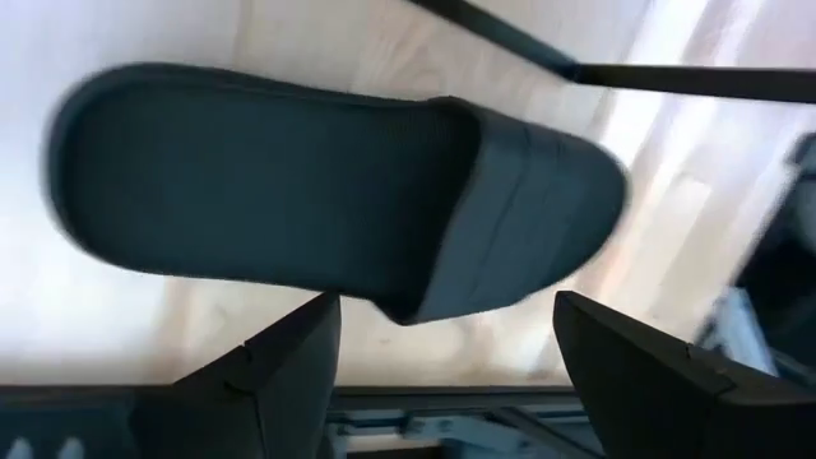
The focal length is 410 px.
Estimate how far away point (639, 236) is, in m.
0.301
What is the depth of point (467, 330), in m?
0.271
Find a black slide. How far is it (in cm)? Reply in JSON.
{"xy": [429, 205], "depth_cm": 20.2}
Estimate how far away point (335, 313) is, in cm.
9.4
